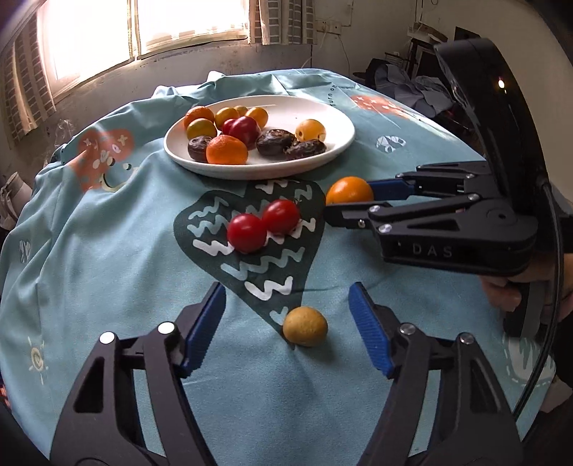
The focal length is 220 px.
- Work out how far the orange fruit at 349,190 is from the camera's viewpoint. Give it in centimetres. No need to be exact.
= 16
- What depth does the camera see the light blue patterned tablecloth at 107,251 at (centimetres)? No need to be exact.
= 16
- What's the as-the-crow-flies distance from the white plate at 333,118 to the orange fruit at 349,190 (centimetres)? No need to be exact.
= 20
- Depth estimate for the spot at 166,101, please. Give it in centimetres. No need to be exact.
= 31
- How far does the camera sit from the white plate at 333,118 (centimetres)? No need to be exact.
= 30
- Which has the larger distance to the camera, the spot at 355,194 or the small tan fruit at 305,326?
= spot at 355,194
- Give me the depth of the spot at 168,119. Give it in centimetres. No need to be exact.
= 32
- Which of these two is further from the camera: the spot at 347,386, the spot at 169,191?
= spot at 169,191
